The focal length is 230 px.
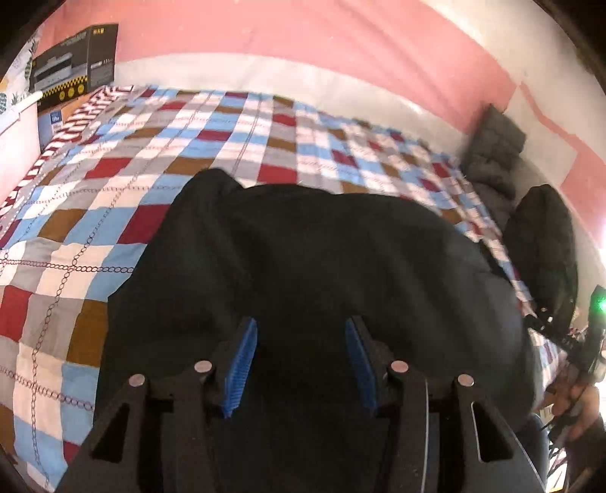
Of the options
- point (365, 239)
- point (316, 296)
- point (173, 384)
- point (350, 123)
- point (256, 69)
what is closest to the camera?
point (173, 384)

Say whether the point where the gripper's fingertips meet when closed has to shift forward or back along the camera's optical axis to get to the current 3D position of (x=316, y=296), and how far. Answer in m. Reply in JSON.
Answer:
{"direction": "forward", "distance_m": 0.032}

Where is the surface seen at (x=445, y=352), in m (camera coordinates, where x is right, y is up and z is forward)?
(0.110, -0.069, 0.140)

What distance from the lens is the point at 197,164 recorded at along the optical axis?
1.139ft

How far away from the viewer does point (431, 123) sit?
0.73 metres

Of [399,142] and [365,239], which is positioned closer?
[365,239]

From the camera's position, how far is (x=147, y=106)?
1.380ft

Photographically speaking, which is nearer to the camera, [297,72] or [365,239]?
[365,239]

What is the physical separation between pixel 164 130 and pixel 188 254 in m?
0.41

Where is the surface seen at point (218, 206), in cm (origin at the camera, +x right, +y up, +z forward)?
(-7.2, 4.8, 19.7)

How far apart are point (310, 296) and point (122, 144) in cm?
47.2

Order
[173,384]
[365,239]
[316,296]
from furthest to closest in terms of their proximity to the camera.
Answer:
[365,239] → [316,296] → [173,384]

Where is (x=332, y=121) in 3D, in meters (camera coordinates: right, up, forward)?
(0.106, 0.443, 0.647)

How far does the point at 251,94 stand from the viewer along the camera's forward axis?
1.956 ft

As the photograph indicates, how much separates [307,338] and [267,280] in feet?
0.17

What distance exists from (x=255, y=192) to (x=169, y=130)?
1.212 feet

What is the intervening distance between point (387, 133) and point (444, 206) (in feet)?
1.29

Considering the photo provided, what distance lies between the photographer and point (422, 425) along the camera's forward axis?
4.5cm

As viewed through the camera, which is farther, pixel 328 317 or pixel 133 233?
pixel 133 233

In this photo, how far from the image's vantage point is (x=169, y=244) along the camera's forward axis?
15.9 cm

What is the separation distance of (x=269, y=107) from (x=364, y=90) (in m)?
0.36

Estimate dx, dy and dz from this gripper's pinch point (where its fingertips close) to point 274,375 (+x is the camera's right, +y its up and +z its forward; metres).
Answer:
(-0.015, -0.036, 0.001)

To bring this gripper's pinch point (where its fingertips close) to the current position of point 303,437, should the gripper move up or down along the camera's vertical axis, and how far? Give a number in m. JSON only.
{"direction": "down", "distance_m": 0.070}

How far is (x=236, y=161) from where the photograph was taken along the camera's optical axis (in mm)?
386

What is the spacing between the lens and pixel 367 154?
0.59 metres

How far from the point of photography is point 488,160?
2.409 ft

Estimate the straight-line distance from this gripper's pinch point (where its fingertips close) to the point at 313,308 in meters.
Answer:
0.03
